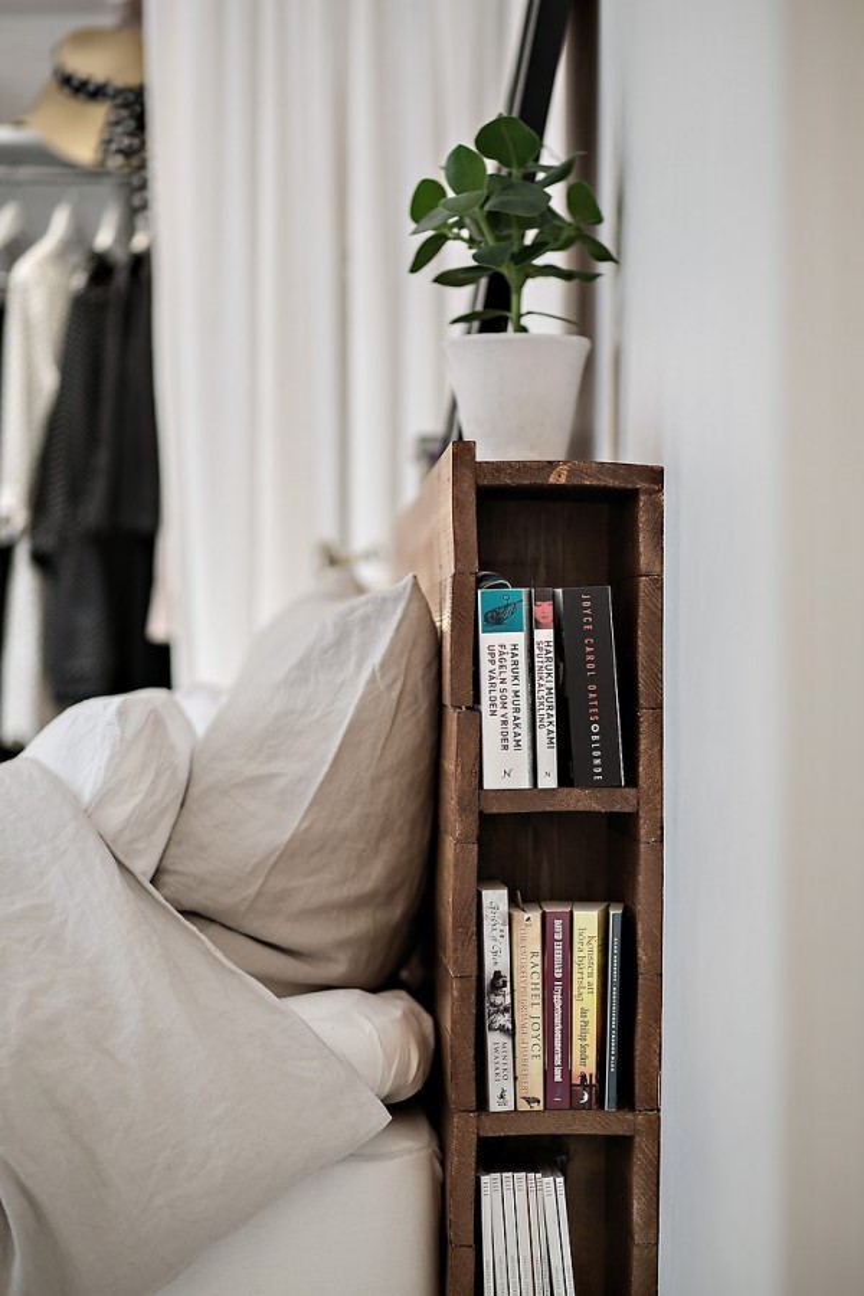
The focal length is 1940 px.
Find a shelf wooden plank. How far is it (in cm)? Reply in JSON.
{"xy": [566, 475], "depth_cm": 161.5}
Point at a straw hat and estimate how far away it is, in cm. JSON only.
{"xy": [94, 98], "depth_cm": 352.9}
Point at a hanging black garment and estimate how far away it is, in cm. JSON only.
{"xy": [101, 494], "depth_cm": 338.5}
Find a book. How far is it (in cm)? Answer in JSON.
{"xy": [496, 994], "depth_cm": 160.9}
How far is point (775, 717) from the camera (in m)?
1.418
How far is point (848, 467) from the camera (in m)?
1.357
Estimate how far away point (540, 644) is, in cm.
161.1
